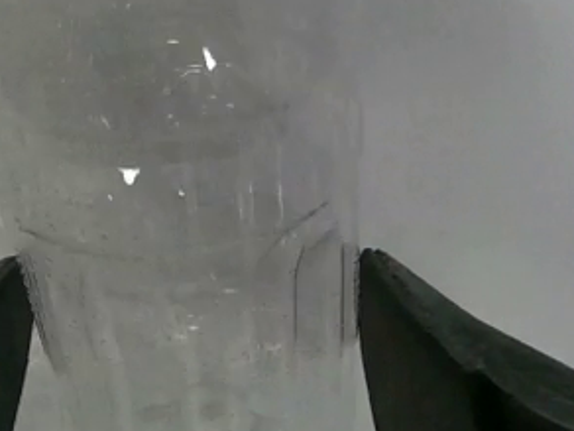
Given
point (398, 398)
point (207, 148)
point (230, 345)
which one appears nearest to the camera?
point (398, 398)

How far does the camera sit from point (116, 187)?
0.163 metres

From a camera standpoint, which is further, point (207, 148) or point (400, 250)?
point (400, 250)

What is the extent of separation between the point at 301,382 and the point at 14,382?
84 mm

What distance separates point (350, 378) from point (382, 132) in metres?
0.078

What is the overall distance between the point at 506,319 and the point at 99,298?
4.46 inches

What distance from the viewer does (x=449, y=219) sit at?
0.640 ft

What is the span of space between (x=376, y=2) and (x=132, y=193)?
64mm

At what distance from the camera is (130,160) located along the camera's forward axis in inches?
6.30

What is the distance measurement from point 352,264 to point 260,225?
0.113 ft

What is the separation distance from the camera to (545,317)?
0.222 meters

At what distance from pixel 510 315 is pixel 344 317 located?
0.050 meters

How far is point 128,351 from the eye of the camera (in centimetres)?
17.9

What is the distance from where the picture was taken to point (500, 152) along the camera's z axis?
18.3 cm

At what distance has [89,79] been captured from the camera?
15.1cm

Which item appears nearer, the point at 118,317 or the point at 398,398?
the point at 398,398

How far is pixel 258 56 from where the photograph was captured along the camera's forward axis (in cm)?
15.4

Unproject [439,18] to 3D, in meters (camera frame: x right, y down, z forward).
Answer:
(0.031, -0.040, 0.158)

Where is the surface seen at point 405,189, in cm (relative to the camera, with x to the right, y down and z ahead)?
(2.8, -0.6, 18.8)

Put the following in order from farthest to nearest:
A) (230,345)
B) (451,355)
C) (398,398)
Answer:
(230,345) > (398,398) > (451,355)

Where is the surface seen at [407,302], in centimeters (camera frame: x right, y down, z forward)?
(1.7, 1.2, 11.5)

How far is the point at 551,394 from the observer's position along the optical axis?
8.2 cm
